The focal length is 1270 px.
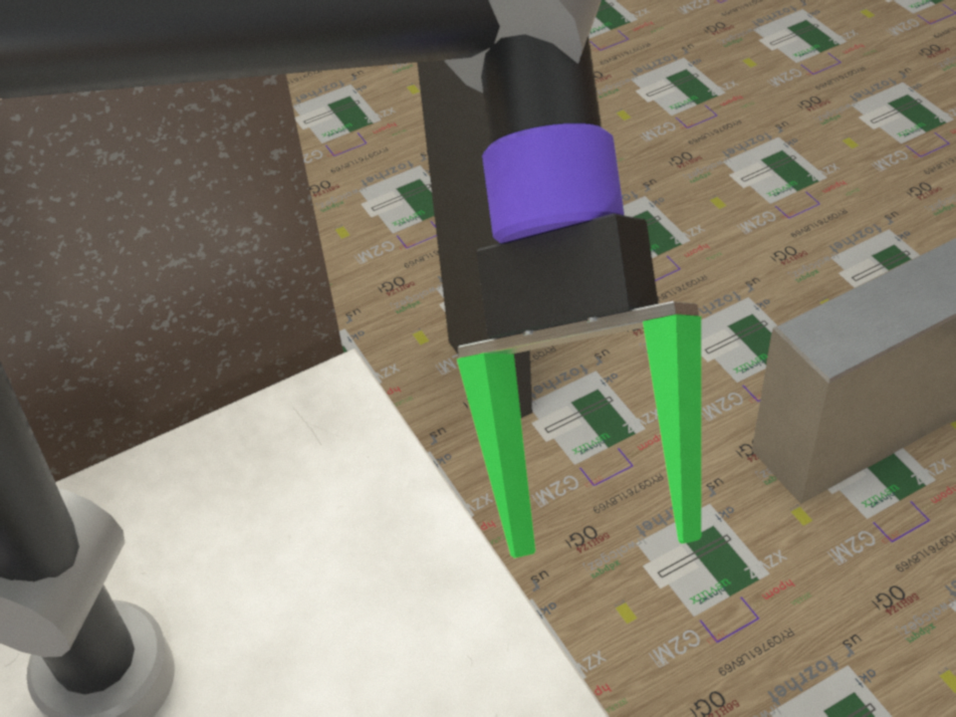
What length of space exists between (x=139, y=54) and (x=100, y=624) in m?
0.396

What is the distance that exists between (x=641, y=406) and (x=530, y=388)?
0.642ft

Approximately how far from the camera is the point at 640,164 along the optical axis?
2.502 m

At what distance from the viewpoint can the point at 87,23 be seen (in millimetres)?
480

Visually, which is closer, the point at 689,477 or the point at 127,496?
the point at 689,477

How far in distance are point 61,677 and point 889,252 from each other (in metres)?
1.863

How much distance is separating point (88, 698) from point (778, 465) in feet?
4.492

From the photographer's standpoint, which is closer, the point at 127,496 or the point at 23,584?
the point at 23,584

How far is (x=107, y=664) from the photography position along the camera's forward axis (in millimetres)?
782

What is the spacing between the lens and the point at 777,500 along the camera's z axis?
196.1cm

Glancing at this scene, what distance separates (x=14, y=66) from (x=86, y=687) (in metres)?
0.449

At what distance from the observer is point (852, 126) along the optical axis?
8.334 feet

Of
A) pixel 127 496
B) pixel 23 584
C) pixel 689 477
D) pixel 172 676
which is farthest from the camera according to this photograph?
pixel 127 496

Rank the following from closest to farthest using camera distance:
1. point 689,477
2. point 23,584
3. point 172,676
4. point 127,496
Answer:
point 689,477 → point 23,584 → point 172,676 → point 127,496

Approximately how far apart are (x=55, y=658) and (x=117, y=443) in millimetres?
315

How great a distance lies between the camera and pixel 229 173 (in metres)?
0.931

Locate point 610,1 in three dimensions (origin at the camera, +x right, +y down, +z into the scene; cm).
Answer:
(30.2, -81.2, 288.1)

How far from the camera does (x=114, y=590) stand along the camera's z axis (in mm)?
885

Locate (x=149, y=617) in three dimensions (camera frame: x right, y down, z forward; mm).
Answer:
(-215, 170, 830)

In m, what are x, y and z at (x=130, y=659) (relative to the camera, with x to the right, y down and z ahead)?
(-0.221, 0.192, 0.806)

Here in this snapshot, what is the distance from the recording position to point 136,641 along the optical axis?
817mm

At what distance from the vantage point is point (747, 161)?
8.166 ft

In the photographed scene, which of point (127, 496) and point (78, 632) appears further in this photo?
point (127, 496)
